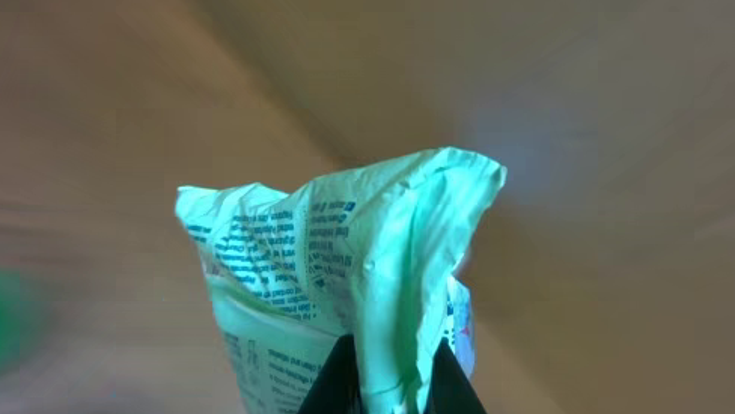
Depth estimate for the surface at (533, 103), please. I need it in centimetres.
Answer: The depth is 36.5 centimeters.
need distance the surface at (533, 103) to the surface at (54, 182)
I need it in centimetres.
Answer: That's roughly 39.8 centimeters.
How far from the camera would you say the surface at (54, 182) is (centimetres)?
Answer: Approximately 42.5 centimeters.
distance camera the surface at (698, 356)
I need it in centimetres.
Answer: Around 38.7 centimeters.
How far does the camera sit from the surface at (207, 393) (centimetres)?
Answer: I'd say 39.2 centimeters.
